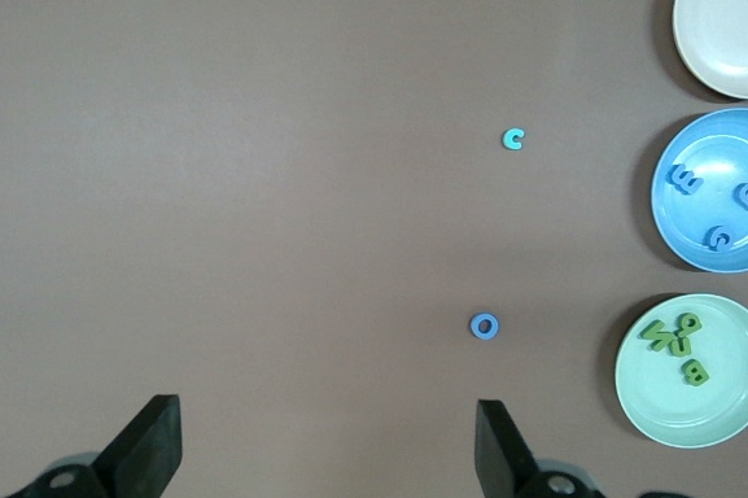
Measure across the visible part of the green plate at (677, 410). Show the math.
Real size ≈ 19.6 cm
Opposite edges: (693, 295), (693, 446)
Apparent size = 446 - 295 = 151 px
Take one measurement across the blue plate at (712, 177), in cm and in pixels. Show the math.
Real size ≈ 19.0 cm
Opposite edges: (711, 113), (711, 270)
Apparent size = 270 - 113 = 157 px
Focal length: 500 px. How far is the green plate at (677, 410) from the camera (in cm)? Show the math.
Distance = focal length × real size / apparent size = 500 × 19.6 / 151 = 64.9 cm
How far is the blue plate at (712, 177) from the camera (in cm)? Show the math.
Distance = focal length × real size / apparent size = 500 × 19.0 / 157 = 60.5 cm
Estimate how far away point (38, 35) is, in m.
0.599
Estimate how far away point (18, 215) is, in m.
0.619
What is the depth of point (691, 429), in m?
0.641
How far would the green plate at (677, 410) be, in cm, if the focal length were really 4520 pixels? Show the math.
Distance = focal length × real size / apparent size = 4520 × 19.6 / 151 = 586.7 cm
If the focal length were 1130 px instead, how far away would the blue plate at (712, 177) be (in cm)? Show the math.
Distance = focal length × real size / apparent size = 1130 × 19.0 / 157 = 136.8 cm
